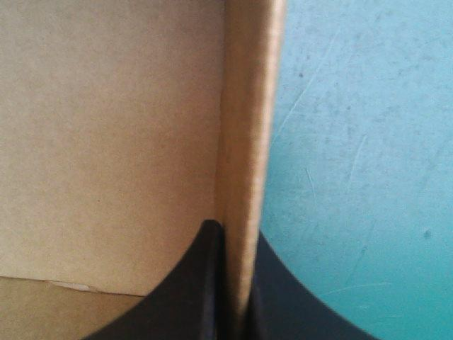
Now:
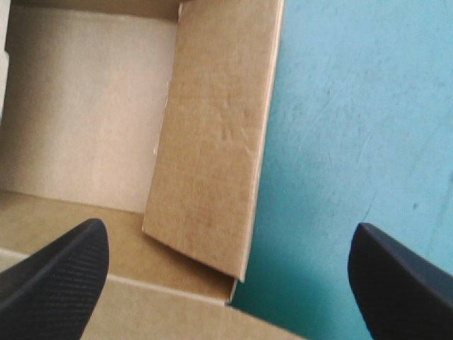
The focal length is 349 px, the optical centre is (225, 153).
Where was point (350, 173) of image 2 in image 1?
[338, 198]
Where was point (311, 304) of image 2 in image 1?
out of view
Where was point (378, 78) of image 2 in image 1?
[376, 52]
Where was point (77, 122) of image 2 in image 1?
out of view
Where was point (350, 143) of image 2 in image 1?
[337, 154]
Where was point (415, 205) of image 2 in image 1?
[427, 231]
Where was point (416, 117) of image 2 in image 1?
[431, 109]
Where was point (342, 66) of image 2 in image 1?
[322, 36]
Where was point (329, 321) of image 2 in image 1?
out of view
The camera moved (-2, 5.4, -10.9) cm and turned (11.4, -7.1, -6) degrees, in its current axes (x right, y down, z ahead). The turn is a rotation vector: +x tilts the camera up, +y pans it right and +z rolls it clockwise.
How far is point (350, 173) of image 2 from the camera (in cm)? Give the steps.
Match in image 1: (338, 198)
Lens distortion: small
Without the rotation = (338, 198) rotated by (-11.4, 7.1, 6) degrees = (386, 291)
Parallax in y = 291 - 173 = 118 px
Pixels from centre = 291 - 153 = 138 px
Depth = (focal length × move down - pixels from centre × move ahead) / parallax = (349 × 5.4 - 138 × (-10.9)) / 118 = (1884.6 - (-1504.2)) / 118 = 3388.8 / 118 = 28.7 cm
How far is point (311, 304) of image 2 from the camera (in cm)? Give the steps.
Match in image 1: out of view, so can't triangulate
Depth by eye ≈ 29.0 cm
